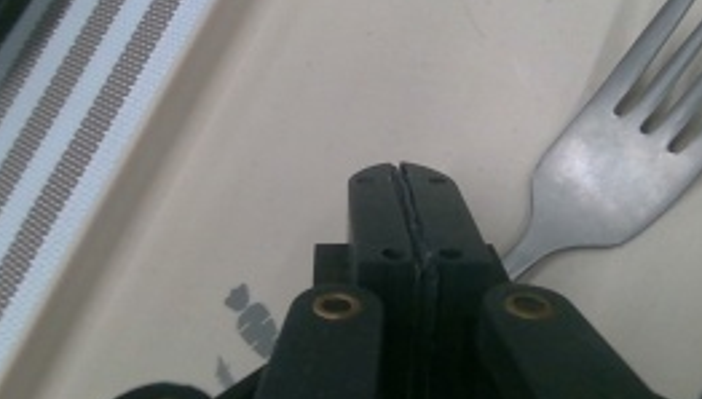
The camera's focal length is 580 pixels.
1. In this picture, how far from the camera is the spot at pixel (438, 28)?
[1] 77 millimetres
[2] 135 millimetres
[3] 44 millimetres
2
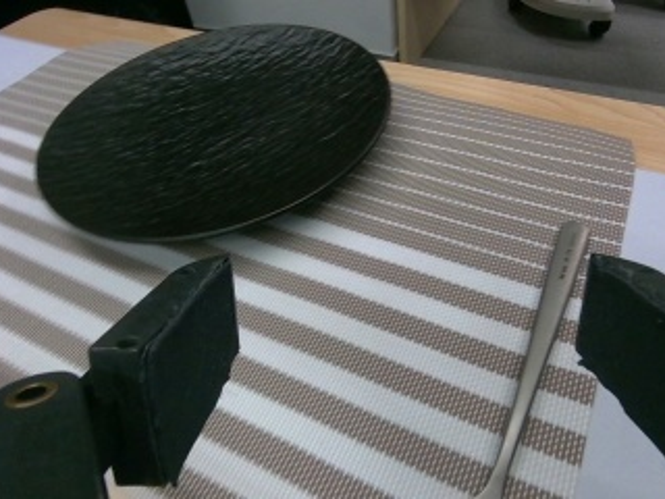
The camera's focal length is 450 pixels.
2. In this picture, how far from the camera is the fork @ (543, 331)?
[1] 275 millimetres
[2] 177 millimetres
2
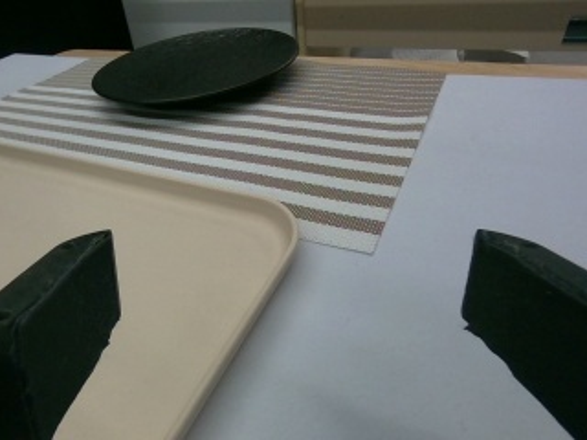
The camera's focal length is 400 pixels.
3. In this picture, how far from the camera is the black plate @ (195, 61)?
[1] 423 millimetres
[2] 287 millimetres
1
